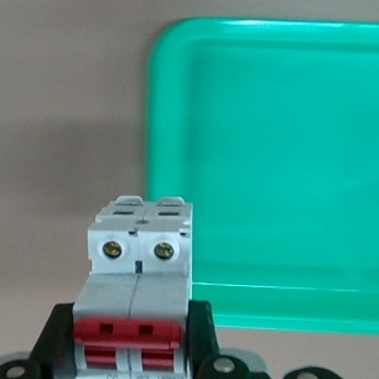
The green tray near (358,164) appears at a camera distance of 16 inches.
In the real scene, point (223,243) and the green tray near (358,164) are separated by 5 inches, point to point.
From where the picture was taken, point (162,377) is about 6 inches away.
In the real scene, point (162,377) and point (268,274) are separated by 12 inches, point to point.
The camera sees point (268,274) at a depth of 17 inches.
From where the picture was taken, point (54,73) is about 14 inches away.
